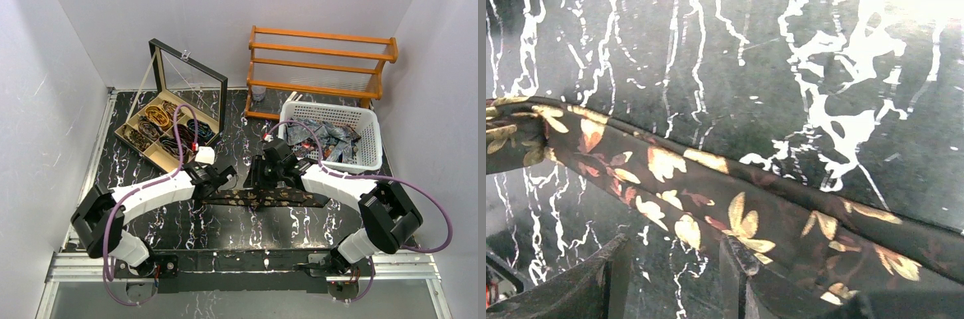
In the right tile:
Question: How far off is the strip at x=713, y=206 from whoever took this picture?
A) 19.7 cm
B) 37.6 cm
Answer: A

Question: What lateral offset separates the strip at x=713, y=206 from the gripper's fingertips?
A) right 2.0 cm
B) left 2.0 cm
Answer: A

